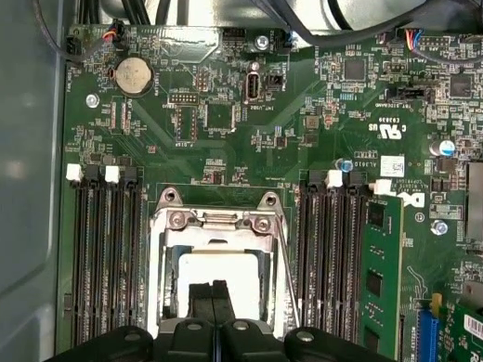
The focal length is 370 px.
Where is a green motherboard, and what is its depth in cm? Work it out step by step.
Position in the image: (226, 116)
Endpoints: (63, 189), (467, 201)
Size in the image = sqrt((467 - 63)^2 + (201 - 189)^2) = 404 px
Real size ≈ 22.4 cm
Distance = focal length * real size / size in the image = 370 * 22.4 / 404 = 20.5 cm
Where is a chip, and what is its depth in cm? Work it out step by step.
Position in the image: (462, 82)
Endpoints: (461, 73), (461, 96)
Size in the image = 96 - 73 = 23 px
Real size ≈ 1.3 cm
Distance = focal length * real size / size in the image = 370 * 1.3 / 23 = 20.9 cm
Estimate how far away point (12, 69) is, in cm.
15.9
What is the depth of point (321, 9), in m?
0.218
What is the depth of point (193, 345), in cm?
9.5
